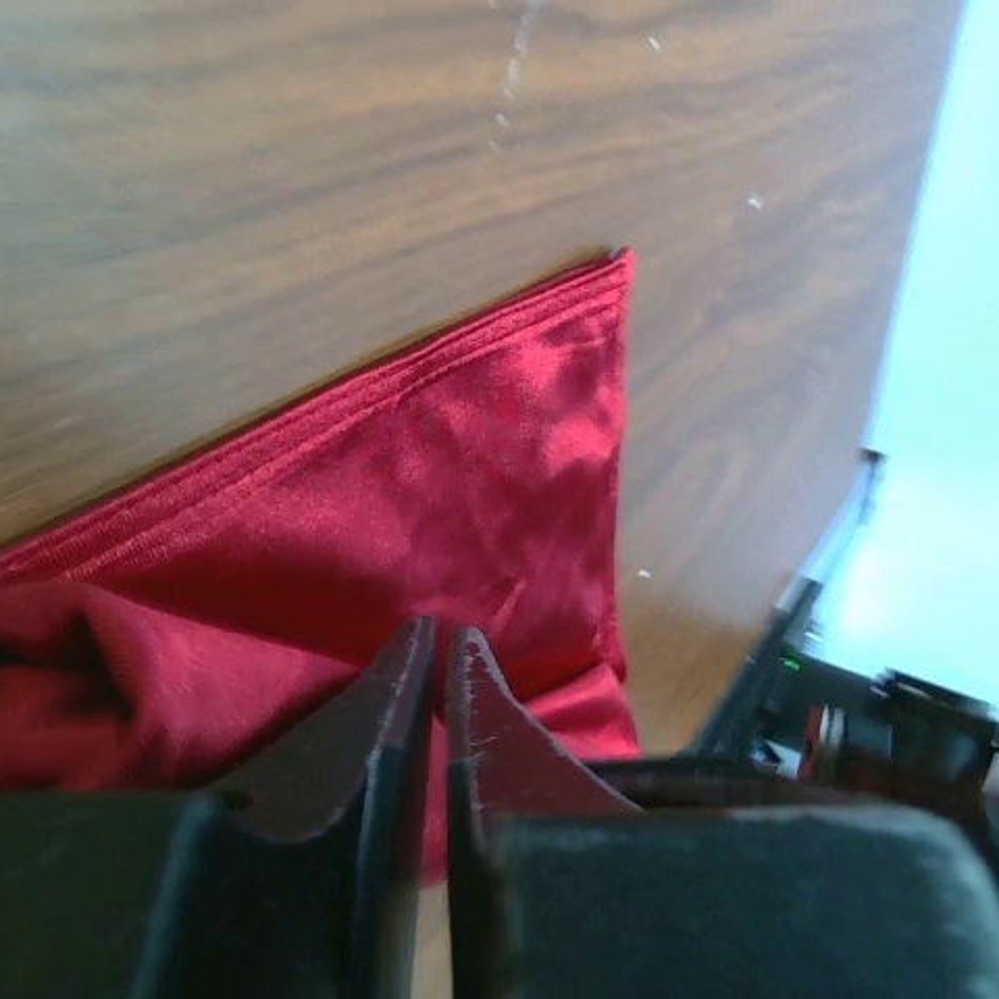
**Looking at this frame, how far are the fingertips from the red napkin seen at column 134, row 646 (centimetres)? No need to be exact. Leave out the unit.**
6

